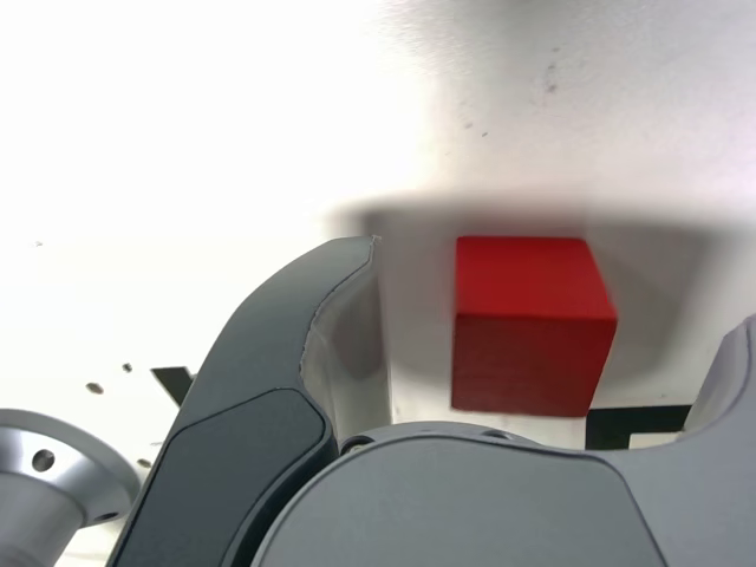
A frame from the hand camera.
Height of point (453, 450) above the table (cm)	9.6
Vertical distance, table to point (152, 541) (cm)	11.0
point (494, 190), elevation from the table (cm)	0.0
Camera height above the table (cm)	13.2
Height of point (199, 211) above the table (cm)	0.0
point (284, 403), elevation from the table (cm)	8.8
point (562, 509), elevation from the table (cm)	10.3
